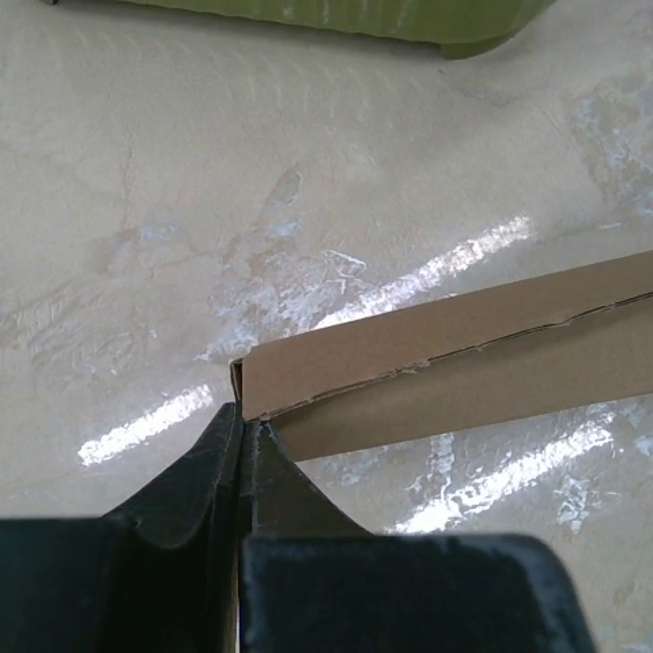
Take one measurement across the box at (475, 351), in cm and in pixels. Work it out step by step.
True size ≈ 3.5 cm
Endpoints: (463, 295), (492, 424)
Size in pixels = sqrt((492 - 463)^2 + (424 - 295)^2) = 132 px
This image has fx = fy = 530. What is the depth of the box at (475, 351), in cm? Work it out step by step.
Depth = focal length * true size / size in pixels = 530 * 3.5 / 132 = 14.1 cm
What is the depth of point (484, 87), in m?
0.288
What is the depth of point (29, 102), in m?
0.319
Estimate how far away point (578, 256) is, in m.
0.273
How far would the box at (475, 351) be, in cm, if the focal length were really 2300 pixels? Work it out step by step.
Depth = focal length * true size / size in pixels = 2300 * 3.5 / 132 = 61.0 cm
